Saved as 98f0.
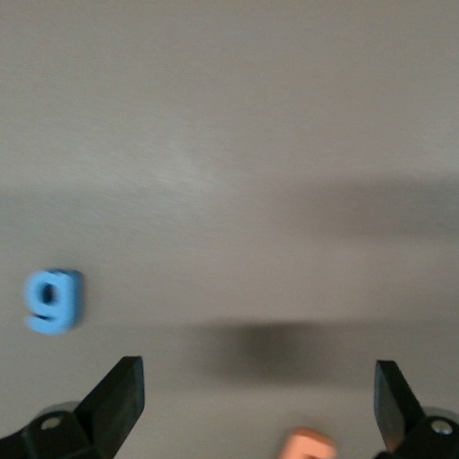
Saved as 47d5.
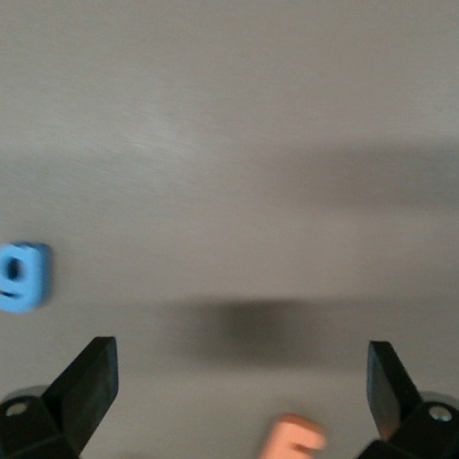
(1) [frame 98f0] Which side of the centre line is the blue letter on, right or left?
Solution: left
